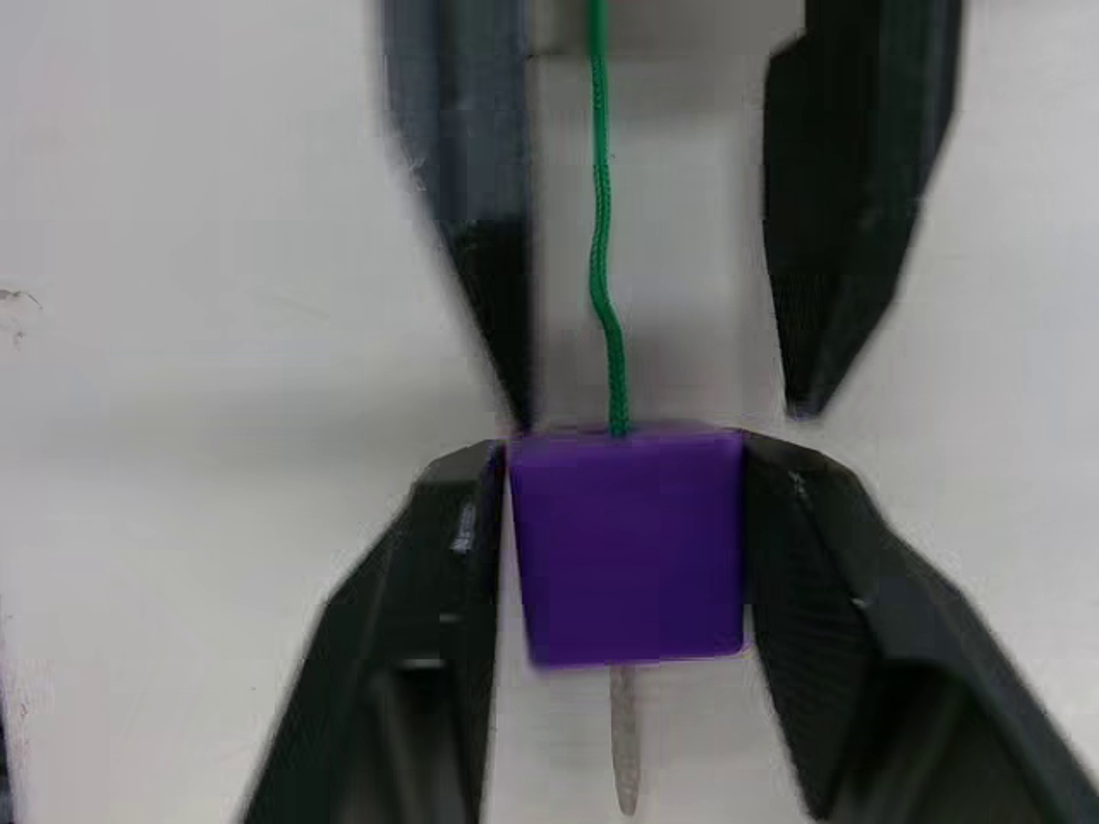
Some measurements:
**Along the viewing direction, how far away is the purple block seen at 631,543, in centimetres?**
8.5 cm

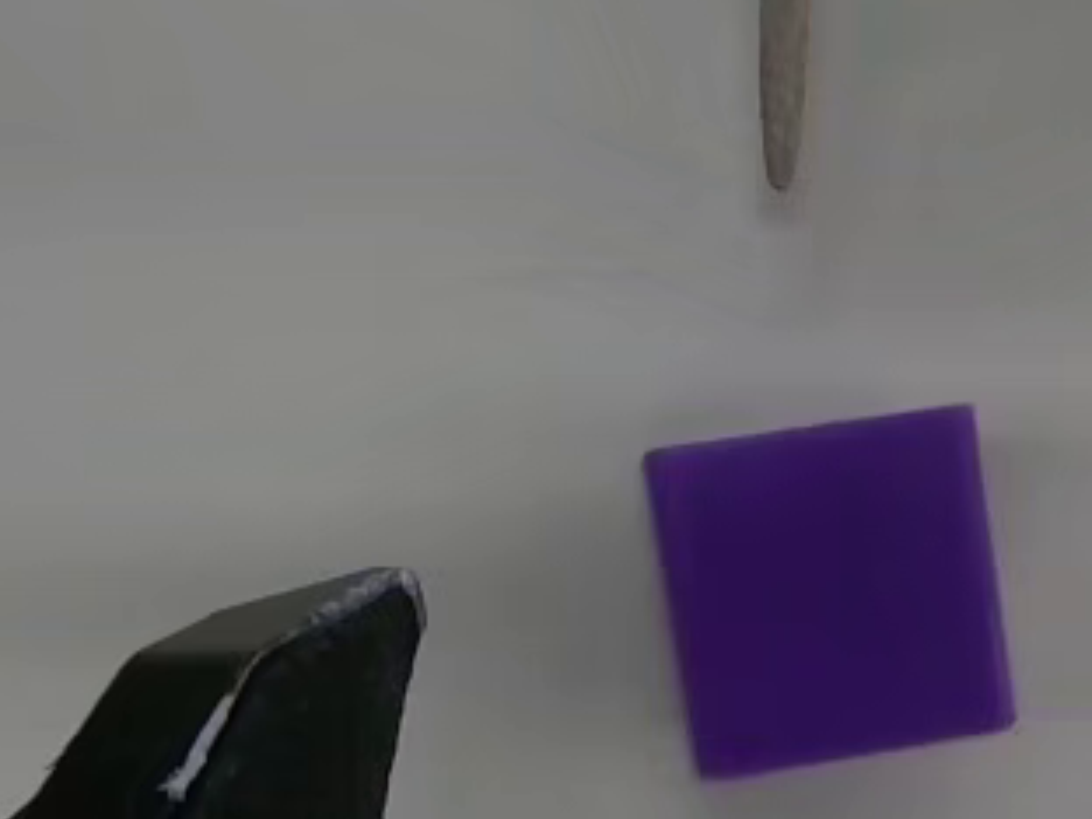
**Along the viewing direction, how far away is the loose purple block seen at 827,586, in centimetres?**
11.8 cm

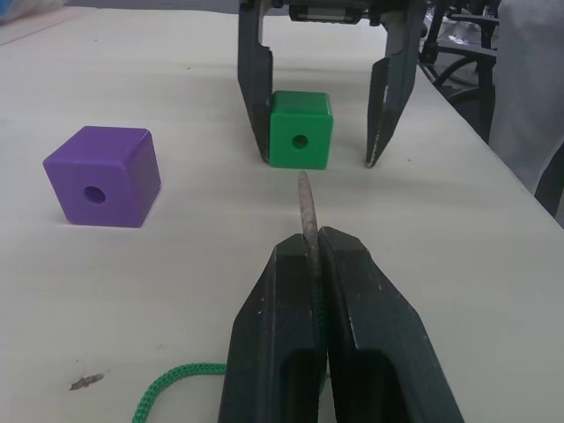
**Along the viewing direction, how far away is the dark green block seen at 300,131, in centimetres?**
16.1 cm

